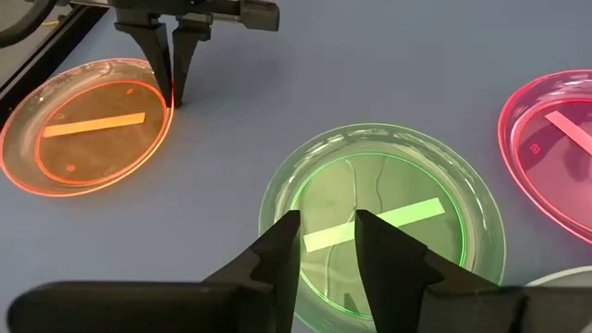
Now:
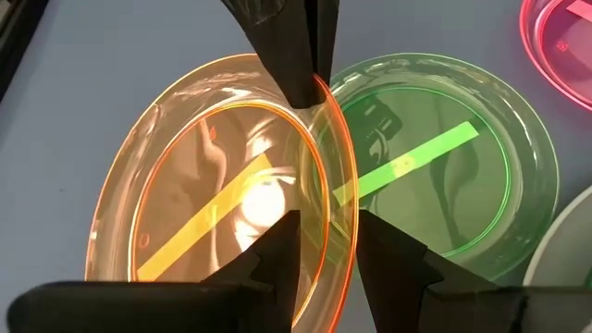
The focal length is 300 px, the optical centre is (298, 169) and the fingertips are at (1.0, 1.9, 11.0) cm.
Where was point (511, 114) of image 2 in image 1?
[473, 198]
